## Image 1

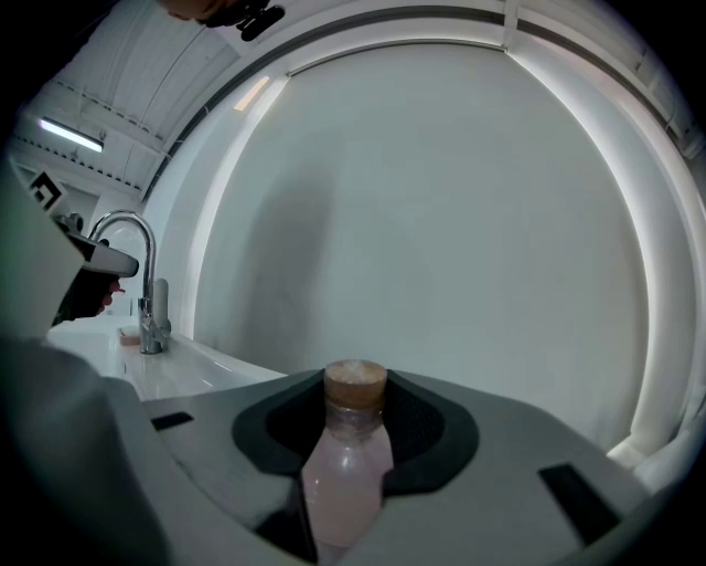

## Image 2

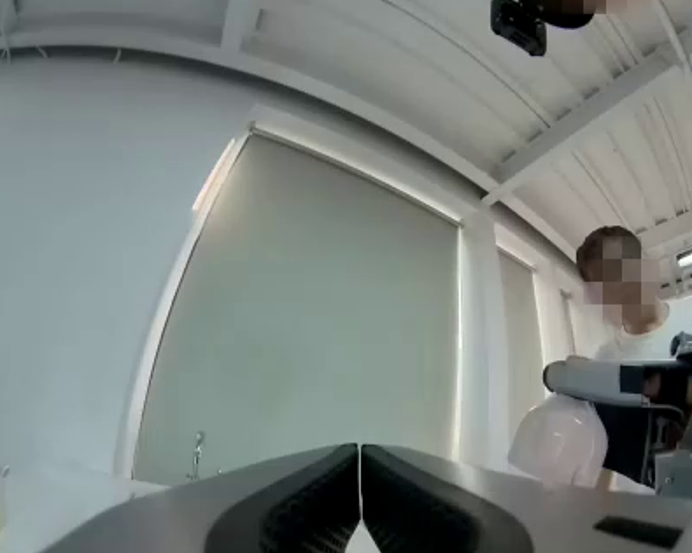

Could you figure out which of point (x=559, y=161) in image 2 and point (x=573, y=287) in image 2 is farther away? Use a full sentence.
Checking point (x=559, y=161) in image 2 against point (x=573, y=287) in image 2, the farther from the camera turns out to be point (x=573, y=287) in image 2.

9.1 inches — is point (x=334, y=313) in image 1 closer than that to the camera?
Nope.

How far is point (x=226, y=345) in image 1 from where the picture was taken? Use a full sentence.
The z-distance from the camera to point (x=226, y=345) in image 1 is 15.1 inches.

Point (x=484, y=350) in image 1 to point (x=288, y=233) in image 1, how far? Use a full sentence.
The distance of point (x=484, y=350) in image 1 from point (x=288, y=233) in image 1 is about 17.8 inches.

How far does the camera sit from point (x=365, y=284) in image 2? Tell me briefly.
Point (x=365, y=284) in image 2 is at a depth of 54.4 inches.

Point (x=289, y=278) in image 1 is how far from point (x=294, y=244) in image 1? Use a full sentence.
Going straight from point (x=294, y=244) in image 1 to point (x=289, y=278) in image 1 covers 3.0 inches.

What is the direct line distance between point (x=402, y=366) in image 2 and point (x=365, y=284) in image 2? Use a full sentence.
From point (x=402, y=366) in image 2 to point (x=365, y=284) in image 2 it is 18.6 inches.

